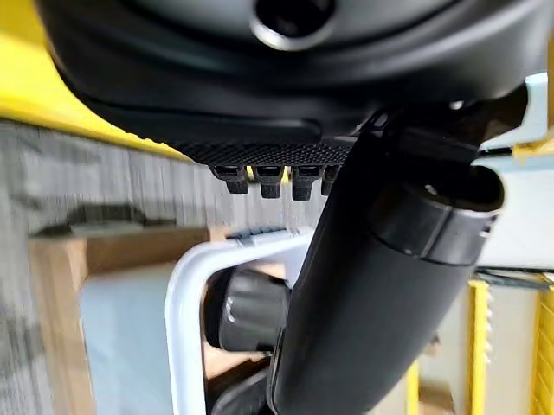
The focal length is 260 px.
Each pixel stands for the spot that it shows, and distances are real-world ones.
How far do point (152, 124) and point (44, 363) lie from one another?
701mm

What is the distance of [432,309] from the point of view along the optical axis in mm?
63

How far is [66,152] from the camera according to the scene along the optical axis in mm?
554

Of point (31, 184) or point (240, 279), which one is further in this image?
point (31, 184)

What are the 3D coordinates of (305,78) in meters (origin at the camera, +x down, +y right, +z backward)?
(-0.025, 0.003, -0.048)

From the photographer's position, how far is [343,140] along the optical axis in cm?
7.6

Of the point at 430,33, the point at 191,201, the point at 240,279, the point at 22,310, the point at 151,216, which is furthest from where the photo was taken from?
the point at 191,201

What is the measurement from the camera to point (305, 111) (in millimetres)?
56

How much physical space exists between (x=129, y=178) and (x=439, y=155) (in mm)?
772

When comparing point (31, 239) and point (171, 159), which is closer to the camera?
point (31, 239)

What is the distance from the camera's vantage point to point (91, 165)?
59.9cm

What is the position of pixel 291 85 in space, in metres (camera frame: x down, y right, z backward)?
(-0.025, 0.000, -0.049)

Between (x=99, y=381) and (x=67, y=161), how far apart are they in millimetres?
449

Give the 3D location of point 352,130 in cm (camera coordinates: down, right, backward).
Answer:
(-2.0, 1.4, -6.0)

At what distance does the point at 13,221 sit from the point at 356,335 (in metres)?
0.666

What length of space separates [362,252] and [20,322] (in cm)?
69.0

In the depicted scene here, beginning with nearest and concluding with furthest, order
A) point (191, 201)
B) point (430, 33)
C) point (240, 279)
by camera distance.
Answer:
point (430, 33) < point (240, 279) < point (191, 201)

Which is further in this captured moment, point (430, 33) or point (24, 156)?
point (24, 156)

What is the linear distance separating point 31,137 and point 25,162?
2.01 inches

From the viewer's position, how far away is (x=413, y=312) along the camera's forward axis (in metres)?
0.064

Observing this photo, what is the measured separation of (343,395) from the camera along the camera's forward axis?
79 millimetres

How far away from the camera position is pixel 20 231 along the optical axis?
48.4 centimetres

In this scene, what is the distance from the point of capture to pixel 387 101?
0.052 meters
